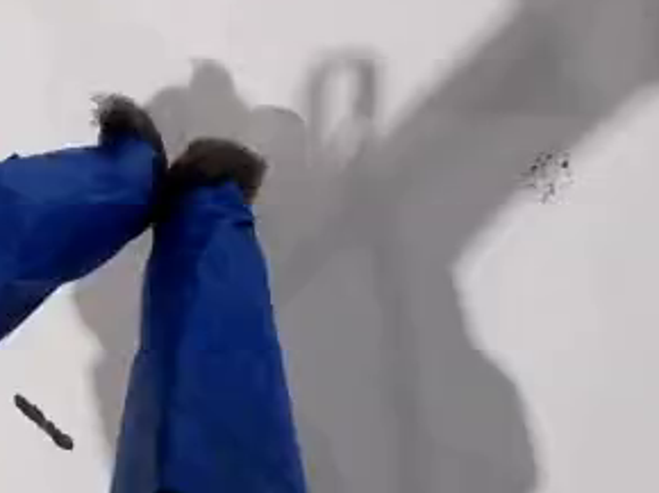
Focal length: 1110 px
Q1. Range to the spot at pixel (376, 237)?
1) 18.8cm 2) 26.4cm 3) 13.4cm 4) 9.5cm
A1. 1

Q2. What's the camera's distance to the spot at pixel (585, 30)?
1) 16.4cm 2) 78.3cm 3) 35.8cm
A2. 1

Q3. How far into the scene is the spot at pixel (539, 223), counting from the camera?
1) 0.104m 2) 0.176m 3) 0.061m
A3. 2

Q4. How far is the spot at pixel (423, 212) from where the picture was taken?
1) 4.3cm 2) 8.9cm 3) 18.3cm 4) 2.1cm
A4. 3

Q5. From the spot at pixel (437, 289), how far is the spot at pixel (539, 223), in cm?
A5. 2.1cm

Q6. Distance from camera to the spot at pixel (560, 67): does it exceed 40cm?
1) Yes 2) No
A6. 2

